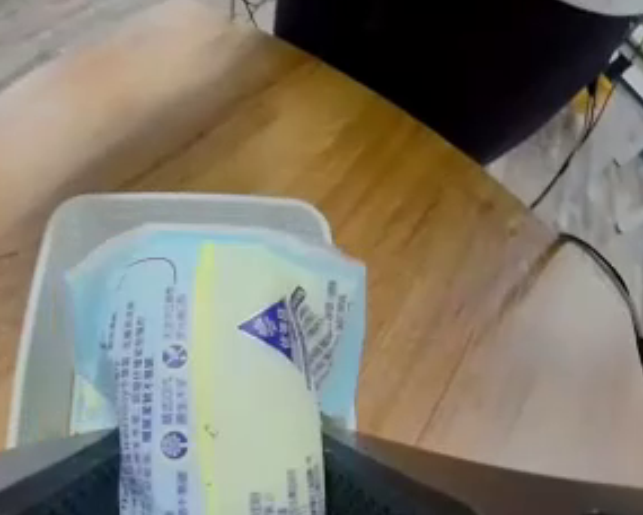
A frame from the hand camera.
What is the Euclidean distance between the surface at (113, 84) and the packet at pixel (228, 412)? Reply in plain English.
My estimate is 27.0cm.

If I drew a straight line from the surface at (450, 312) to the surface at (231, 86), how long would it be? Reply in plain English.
It's about 23.2cm.

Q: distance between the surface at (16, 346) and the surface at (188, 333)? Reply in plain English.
Best guess: 13.7cm.

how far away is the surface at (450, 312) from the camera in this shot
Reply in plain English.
Looks like 22.5cm.

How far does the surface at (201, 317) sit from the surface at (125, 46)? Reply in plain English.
Roughly 30.3cm in a straight line.

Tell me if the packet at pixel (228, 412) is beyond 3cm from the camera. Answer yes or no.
yes

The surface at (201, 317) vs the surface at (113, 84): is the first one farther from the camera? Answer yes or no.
no

